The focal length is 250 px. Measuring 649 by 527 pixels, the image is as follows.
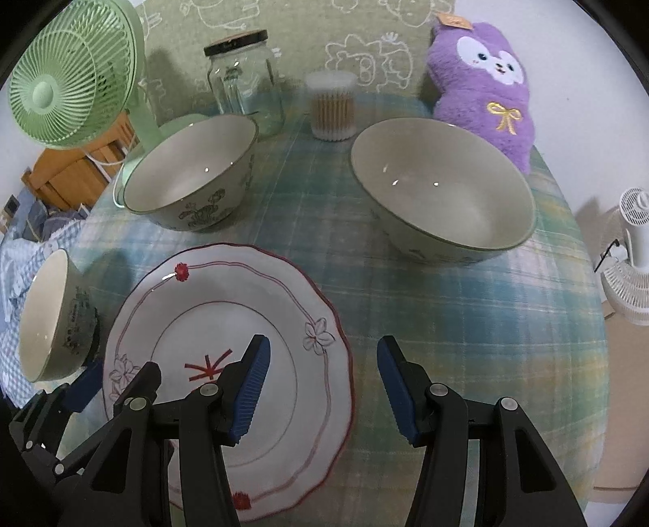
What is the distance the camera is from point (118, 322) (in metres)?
0.138

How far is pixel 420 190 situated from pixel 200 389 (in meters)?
0.187

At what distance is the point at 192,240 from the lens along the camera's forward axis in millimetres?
206

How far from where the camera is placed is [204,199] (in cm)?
14.6

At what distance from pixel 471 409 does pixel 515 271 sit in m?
0.159

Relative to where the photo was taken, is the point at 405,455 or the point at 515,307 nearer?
the point at 405,455

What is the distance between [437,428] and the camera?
0.191ft

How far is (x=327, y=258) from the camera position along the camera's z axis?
0.609 feet

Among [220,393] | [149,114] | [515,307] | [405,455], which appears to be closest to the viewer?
[220,393]

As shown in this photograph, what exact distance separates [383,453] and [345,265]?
0.131 m

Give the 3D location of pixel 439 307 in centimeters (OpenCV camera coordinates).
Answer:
(8.2, 2.1, 16.1)

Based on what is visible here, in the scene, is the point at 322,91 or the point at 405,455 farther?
the point at 322,91

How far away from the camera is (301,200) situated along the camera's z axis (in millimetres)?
214

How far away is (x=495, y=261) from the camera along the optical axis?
0.173 metres

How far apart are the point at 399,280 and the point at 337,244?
0.178 ft

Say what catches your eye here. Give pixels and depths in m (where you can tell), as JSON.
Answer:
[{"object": "table", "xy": [465, 324], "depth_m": 0.153}, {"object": "small bowl", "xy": [44, 320]}]

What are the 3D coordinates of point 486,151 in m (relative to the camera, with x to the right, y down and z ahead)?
(0.124, -0.096, 0.142)

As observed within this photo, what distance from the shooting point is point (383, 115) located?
0.277m
